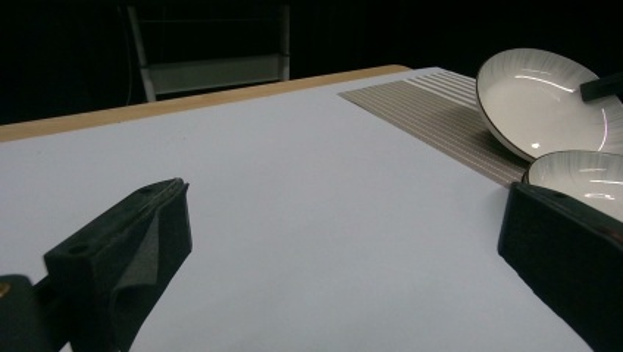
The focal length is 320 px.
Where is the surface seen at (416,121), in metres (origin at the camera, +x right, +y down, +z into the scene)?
(0.143, -0.076, 0.434)

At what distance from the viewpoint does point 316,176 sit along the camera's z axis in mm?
315

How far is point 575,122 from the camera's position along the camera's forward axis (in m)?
0.395

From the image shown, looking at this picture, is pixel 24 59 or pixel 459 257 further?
pixel 24 59

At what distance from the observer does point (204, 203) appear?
10.72 inches

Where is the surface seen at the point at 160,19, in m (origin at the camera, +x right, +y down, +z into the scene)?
(-0.678, -0.705, 1.421)

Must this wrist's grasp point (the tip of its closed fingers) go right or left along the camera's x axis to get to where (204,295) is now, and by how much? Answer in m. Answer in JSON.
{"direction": "left", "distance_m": 0.076}

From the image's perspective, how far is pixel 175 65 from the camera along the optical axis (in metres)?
1.547

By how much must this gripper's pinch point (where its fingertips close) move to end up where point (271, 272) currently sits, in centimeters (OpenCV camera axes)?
(-3.7, 5.8, 10.3)

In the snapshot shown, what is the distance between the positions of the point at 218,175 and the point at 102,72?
1.480 m

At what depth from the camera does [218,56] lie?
1.638 meters

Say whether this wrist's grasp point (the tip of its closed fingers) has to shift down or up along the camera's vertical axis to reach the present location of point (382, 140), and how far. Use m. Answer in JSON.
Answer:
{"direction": "up", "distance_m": 0.052}

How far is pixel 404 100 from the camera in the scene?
1.623 feet

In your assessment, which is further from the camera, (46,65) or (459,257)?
(46,65)

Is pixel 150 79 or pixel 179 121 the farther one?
pixel 150 79

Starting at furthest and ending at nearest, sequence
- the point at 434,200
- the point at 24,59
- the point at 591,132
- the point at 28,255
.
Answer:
1. the point at 24,59
2. the point at 591,132
3. the point at 434,200
4. the point at 28,255

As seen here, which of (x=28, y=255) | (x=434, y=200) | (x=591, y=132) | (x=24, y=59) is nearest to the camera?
(x=28, y=255)

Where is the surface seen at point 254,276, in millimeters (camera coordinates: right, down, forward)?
(-38, 67, 213)

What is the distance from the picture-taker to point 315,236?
0.247 m

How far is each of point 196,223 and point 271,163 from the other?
10.6 cm

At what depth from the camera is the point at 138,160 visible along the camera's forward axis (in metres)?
0.319

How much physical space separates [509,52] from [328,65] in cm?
145.5

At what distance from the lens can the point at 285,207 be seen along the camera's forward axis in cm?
27.4

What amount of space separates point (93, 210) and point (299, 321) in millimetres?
190

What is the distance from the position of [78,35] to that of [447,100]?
1513 millimetres

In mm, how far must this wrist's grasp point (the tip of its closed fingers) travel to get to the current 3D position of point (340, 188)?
189

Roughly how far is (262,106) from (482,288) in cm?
34.4
